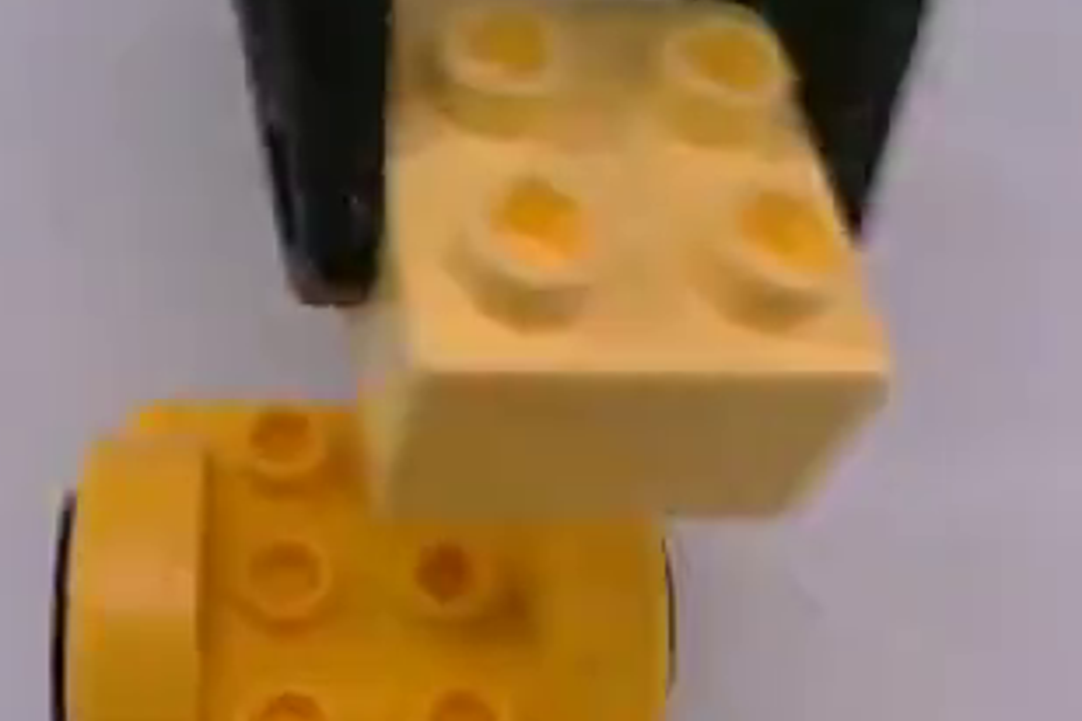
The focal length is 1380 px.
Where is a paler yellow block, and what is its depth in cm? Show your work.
Pixel: (618, 320)
Opposite edges: (386, 252), (852, 252)
Size in pixels = 852 − 386 = 466 px
Physical size ≈ 3.1 cm
Distance from the camera = focal length × physical size / size in pixels = 1380 × 3.1 / 466 = 9.2 cm
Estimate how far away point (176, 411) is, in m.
0.14
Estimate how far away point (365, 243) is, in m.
0.09
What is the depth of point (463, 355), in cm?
8.4
